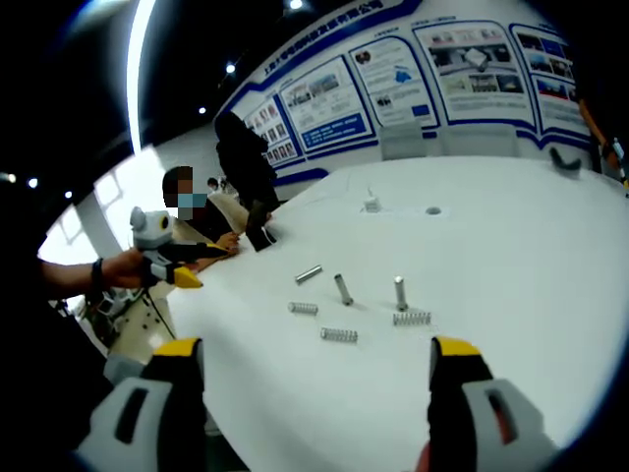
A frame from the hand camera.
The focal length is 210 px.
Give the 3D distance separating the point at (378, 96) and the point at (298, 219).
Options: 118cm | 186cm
186cm
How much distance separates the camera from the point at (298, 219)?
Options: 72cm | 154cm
72cm
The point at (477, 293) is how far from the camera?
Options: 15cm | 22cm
22cm
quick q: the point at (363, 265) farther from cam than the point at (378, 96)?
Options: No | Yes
No
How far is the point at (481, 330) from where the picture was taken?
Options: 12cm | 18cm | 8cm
18cm
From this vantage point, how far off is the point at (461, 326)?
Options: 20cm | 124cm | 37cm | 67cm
20cm
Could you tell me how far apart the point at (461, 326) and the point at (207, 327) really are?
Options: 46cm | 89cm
46cm
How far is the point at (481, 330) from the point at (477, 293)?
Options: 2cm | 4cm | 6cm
6cm
